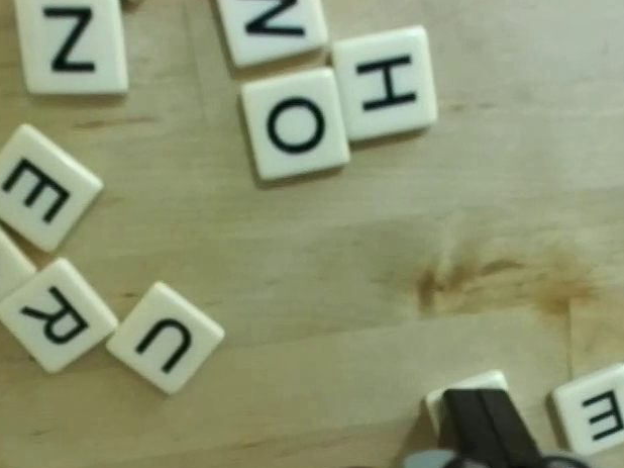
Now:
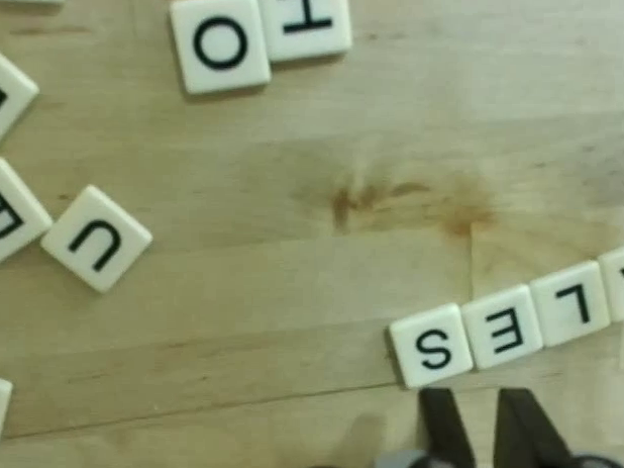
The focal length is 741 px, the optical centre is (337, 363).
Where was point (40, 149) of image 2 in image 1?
[105, 246]
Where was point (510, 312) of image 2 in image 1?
[609, 395]
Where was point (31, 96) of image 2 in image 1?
[95, 192]
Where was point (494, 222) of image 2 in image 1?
[594, 298]
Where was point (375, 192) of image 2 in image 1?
[463, 272]
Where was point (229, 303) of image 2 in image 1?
[308, 398]
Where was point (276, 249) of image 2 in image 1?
[357, 338]
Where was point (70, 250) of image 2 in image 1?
[137, 351]
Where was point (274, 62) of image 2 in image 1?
[353, 141]
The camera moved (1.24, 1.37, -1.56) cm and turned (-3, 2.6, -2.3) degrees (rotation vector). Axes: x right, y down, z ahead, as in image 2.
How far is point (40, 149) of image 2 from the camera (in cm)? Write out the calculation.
Same point in image 1: (105, 246)
Lens distortion: small
Without the rotation = (105, 246) rotated by (3, -2.6, 2.3) degrees = (71, 194)
Shift in y = 194 - 149 = 45 px
Pixels from centre = 194 - 363 = -169 px
Depth = (focal length * move down - pixels from centre * move ahead) / shift = (741 * 1.37 - (-169) * (-1.56)) / 45 = (1015.17 - 263.64) / 45 = 751.53 / 45 = 16.7 cm
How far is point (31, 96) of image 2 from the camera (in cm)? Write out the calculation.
Same point in image 1: (95, 192)
Lens distortion: small
Without the rotation = (95, 192) rotated by (3, -2.6, 2.3) degrees = (62, 137)
Shift in y = 137 - 96 = 41 px
Pixels from centre = 137 - 363 = -226 px
Depth = (focal length * move down - pixels from centre * move ahead) / shift = (741 * 1.37 - (-226) * (-1.56)) / 41 = (1015.17 - 352.56) / 41 = 662.61 / 41 = 16.2 cm
